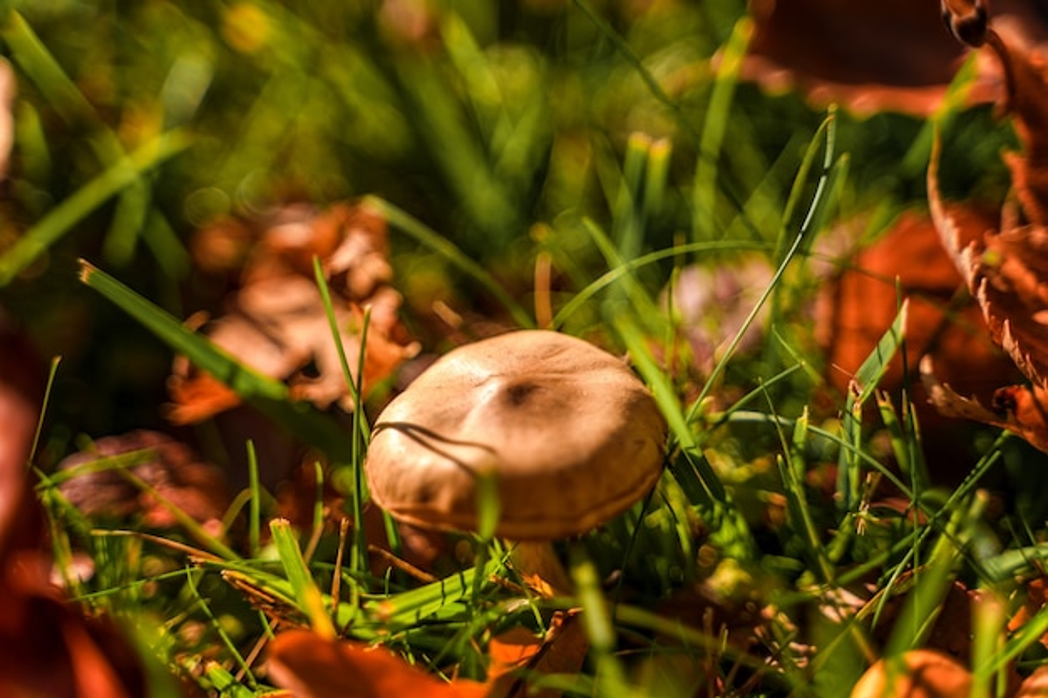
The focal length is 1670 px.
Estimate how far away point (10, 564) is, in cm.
20.6
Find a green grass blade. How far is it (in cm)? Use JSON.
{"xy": [225, 365], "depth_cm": 24.8}
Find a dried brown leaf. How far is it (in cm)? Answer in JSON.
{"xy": [298, 310], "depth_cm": 29.1}
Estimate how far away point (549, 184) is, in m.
0.312
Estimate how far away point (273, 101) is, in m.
0.333
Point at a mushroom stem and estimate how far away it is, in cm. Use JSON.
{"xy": [541, 568], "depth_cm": 22.6}
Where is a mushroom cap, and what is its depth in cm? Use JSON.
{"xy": [519, 437], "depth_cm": 20.4}
